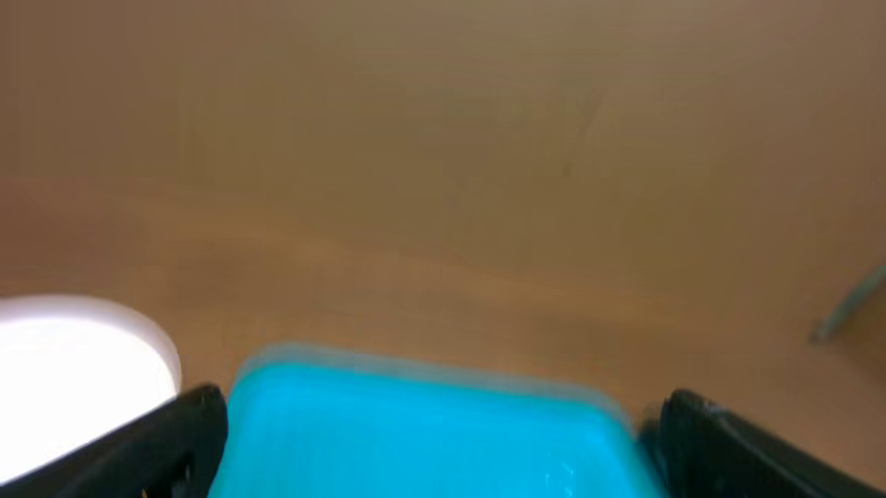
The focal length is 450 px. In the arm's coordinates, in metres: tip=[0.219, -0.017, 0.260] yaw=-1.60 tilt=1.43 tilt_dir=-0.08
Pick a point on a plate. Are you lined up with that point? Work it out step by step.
Plate: at (69, 361)
Going straight down, the gripper lands: below the picture
Error right in the picture: about -0.204 m
Error up in the picture: about 0.168 m
Picture right, in the arm's axes = (cos(yaw), sin(yaw)) = (cos(-1.60), sin(-1.60)) = (-0.029, -1.000)
Picture up, in the arm's axes = (-sin(yaw), cos(yaw)) = (1.000, -0.029)
Move = error right * picture right + error up * picture up = -0.204 * (-0.029, -1.000) + 0.168 * (1.000, -0.029) = (0.174, 0.199) m
New position = tip + move = (0.219, -0.017) + (0.174, 0.199) = (0.393, 0.182) m
Length of the move = sqrt(0.174^2 + 0.199^2) = 0.264 m
Lined up (within 0.02 m)? 0.264 >= 0.02, so no
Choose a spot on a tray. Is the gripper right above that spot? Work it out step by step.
Tray: at (431, 429)
Going straight down, the gripper lands: below the picture
Error right in the picture: about 0.085 m
Error up in the picture: about 0.178 m
Picture right, in the arm's axes = (cos(yaw), sin(yaw)) = (cos(-1.60), sin(-1.60)) = (-0.029, -1.000)
Picture up, in the arm's axes = (-sin(yaw), cos(yaw)) = (1.000, -0.029)
Move = error right * picture right + error up * picture up = 0.085 * (-0.029, -1.000) + 0.178 * (1.000, -0.029) = (0.176, -0.090) m
New position = tip + move = (0.219, -0.017) + (0.176, -0.090) = (0.395, -0.107) m
Length of the move = sqrt(0.176^2 + (-0.090)^2) = 0.198 m
Lined up (within 0.02 m)? 0.198 >= 0.02, so no
